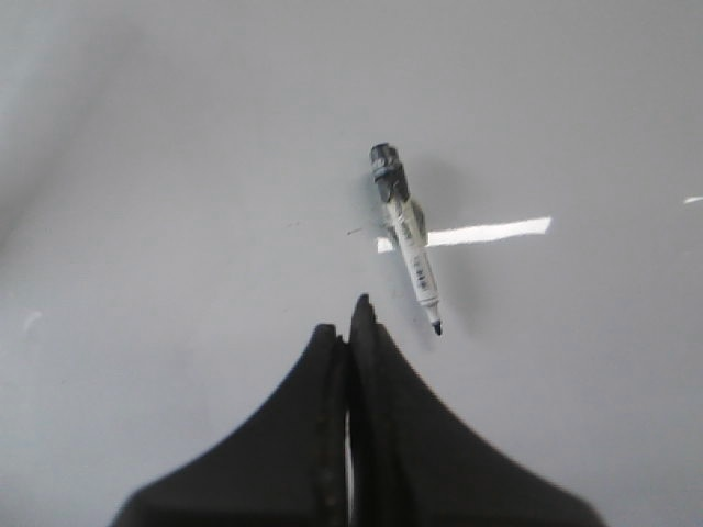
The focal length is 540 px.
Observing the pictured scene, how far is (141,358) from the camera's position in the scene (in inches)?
15.04

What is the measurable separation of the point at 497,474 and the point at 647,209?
380 mm

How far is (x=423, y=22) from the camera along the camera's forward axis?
405mm

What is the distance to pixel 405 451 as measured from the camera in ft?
0.231

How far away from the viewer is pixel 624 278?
0.385 metres

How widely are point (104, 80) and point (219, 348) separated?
21.5 centimetres

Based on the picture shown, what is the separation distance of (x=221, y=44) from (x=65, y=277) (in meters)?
0.204

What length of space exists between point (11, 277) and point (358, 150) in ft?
0.868

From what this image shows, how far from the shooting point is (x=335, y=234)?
390mm

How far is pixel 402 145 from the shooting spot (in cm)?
39.6

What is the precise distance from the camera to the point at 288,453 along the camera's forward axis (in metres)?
0.068

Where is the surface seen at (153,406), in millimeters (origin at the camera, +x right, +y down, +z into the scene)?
(-139, 117, 379)

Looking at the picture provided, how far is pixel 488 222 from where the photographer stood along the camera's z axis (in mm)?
390

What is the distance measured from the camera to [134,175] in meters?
0.394

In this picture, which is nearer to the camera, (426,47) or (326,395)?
(326,395)

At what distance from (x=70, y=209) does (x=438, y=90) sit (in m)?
0.282

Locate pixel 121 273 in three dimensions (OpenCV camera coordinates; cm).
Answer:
(-16.5, 2.5, 38.8)

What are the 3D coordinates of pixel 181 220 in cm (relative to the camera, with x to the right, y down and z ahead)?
(-12.4, -1.4, 39.1)

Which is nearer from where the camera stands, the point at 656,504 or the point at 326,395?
the point at 326,395

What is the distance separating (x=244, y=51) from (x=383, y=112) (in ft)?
0.373
